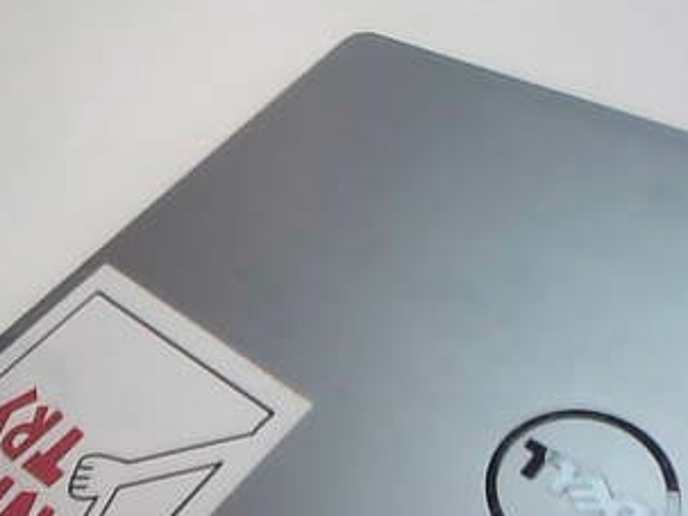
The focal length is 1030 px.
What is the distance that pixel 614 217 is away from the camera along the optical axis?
0.29 metres

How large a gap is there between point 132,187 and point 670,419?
0.686 ft

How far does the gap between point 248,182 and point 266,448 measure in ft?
0.33

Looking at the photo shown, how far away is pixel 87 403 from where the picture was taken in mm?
284

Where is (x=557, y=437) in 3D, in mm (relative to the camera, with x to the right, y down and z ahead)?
(49, 41, 248)

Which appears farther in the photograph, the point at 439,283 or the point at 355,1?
the point at 355,1

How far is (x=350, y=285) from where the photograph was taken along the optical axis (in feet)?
0.96

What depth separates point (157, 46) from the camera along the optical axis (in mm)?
438

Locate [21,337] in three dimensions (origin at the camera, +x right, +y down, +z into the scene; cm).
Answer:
(-9.7, 2.4, 30.8)

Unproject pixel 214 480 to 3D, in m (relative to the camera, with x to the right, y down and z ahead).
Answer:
(-0.032, 0.055, 0.258)

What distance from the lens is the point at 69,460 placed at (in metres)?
0.27

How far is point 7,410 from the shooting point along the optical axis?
0.947 ft

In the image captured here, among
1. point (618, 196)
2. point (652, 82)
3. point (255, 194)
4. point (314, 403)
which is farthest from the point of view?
point (652, 82)

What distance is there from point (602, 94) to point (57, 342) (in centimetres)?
19.9

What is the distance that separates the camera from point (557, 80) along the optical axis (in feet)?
1.21

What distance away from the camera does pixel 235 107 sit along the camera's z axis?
0.40 m

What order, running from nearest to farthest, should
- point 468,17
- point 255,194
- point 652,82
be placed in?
1. point 255,194
2. point 652,82
3. point 468,17

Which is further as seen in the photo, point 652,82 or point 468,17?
point 468,17

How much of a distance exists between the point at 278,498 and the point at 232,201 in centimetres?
10.9

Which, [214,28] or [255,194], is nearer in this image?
[255,194]

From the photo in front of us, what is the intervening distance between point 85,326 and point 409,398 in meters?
0.10

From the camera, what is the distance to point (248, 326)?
29.2cm

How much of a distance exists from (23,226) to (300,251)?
12.5 centimetres
